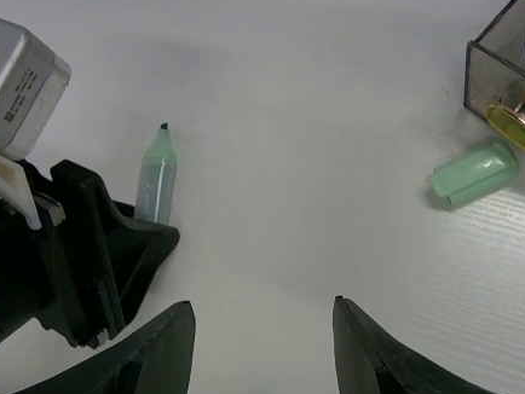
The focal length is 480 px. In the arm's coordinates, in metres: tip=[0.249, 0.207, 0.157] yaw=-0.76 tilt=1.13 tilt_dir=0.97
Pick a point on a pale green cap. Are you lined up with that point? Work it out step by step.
Pale green cap: at (488, 169)
Spot straight below the gripper: (345, 333)
Offset right in the image ≈ 0.083 m
Offset up in the image ≈ 0.081 m
Image right, in the arm's axes = (cos(yaw), sin(yaw)) = (cos(-0.76), sin(-0.76)) = (0.725, -0.689)
Image up, in the arm's axes = (-sin(yaw), cos(yaw)) = (0.689, 0.725)
Move = offset right × image right + offset up × image up = 0.083 × (0.725, -0.689) + 0.081 × (0.689, 0.725) = (0.116, 0.002) m
Goal = tip + move = (0.249, 0.207) + (0.116, 0.002) = (0.365, 0.209) m
Distance to move = √(0.116² + 0.002²) = 0.116 m
Lined up (within 0.02 m)? 0.116 ≥ 0.02, so no
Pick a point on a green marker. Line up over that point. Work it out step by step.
Green marker: at (160, 161)
Spot straight below the gripper: (345, 333)
Offset right in the image ≈ -0.118 m
Offset up in the image ≈ 0.117 m
Image right, in the arm's axes = (cos(yaw), sin(yaw)) = (cos(-0.76), sin(-0.76)) = (0.725, -0.689)
Image up, in the arm's axes = (-sin(yaw), cos(yaw)) = (0.689, 0.725)
Move = offset right × image right + offset up × image up = -0.118 × (0.725, -0.689) + 0.117 × (0.689, 0.725) = (-0.005, 0.166) m
Goal = tip + move = (0.249, 0.207) + (-0.005, 0.166) = (0.244, 0.373) m
Distance to move = √((-0.005)² + 0.166²) = 0.166 m
Already lined up (within 0.02 m)? 0.166 ≥ 0.02, so no
